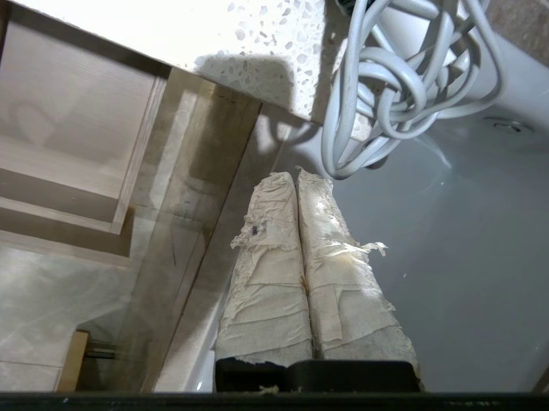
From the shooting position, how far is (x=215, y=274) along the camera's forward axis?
0.495 meters

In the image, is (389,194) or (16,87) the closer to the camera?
(16,87)

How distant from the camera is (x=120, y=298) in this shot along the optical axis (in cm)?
107.6

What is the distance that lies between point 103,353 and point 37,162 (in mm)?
656

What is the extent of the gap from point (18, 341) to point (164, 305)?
0.698 m

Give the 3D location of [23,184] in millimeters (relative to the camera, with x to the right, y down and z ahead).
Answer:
(-470, -40, 667)

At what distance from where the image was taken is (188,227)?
0.572 metres

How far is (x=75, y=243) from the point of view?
23.79 inches

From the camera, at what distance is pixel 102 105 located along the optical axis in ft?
2.168

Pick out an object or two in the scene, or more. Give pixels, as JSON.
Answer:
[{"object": "cord", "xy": [386, 85]}]

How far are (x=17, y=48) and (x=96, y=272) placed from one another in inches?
24.95

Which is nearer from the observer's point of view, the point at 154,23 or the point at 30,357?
the point at 154,23

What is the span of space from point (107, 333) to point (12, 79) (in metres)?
0.769

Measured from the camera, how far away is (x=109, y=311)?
1.071 m

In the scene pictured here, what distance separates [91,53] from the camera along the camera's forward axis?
62.7 centimetres

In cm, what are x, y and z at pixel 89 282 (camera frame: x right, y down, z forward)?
(-53.1, 22.3, 102.9)

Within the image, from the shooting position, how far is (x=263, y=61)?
7.19 inches

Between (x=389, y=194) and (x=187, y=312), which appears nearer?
(x=187, y=312)
